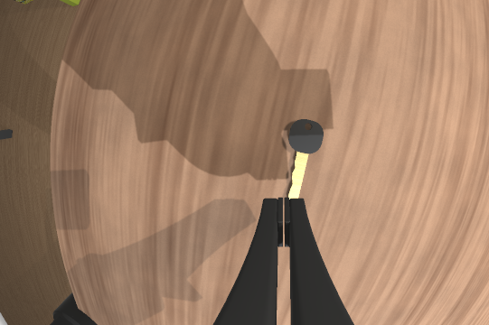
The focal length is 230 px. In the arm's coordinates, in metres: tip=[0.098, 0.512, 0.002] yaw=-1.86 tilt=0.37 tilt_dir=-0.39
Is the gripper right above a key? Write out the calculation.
Key: at (303, 148)
Going straight down, the gripper lands at: (281, 194)
Offset right in the image ~ 0.012 m
Offset up in the image ~ 0.027 m
Image right, in the arm's axes = (cos(yaw), sin(yaw)) = (cos(-1.86), sin(-1.86)) = (-0.285, -0.958)
Image up, in the arm's axes = (-sin(yaw), cos(yaw)) = (0.958, -0.285)
Move = offset right * image right + offset up * image up = 0.012 * (-0.285, -0.958) + 0.027 * (0.958, -0.285) = (0.022, -0.019) m
New position = tip + move = (0.098, 0.512) + (0.022, -0.019) = (0.120, 0.493) m
Distance to move = sqrt(0.022**2 + (-0.019)**2) = 0.029 m
Lined up (within 0.02 m)? 0.029 >= 0.02, so no
